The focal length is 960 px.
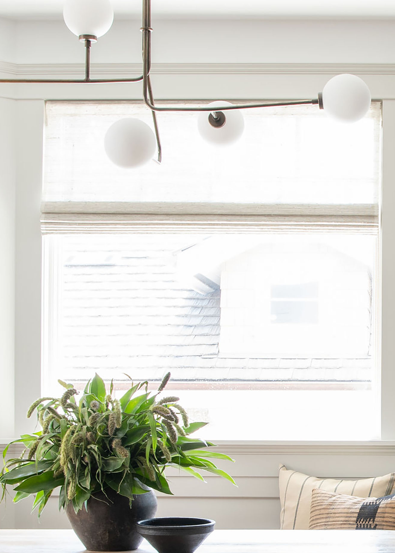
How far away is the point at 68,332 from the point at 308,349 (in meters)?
1.11

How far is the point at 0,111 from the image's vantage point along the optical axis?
4495mm

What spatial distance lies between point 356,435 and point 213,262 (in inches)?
40.9

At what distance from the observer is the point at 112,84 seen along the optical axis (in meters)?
4.55

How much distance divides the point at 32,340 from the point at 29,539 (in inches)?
55.2

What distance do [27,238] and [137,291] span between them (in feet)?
1.79

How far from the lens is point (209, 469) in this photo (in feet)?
9.30

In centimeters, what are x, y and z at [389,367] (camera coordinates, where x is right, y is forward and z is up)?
(86, 423, -41)

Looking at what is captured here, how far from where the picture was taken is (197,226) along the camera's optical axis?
14.4 ft

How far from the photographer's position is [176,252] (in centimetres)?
448

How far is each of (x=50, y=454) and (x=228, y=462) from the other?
1553 mm

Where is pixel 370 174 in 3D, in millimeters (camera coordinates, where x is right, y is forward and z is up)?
(788, 4368, 458)

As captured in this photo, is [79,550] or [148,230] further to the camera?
[148,230]

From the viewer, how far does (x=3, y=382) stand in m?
4.35

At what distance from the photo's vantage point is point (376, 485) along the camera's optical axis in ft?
12.9

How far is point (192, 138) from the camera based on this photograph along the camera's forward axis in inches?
175

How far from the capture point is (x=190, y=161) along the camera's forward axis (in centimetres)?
444

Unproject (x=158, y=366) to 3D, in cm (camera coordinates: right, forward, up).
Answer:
(-18, 439, -41)

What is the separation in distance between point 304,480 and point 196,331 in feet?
2.86

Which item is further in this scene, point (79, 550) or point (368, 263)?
point (368, 263)

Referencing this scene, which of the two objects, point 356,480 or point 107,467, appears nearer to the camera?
point 107,467
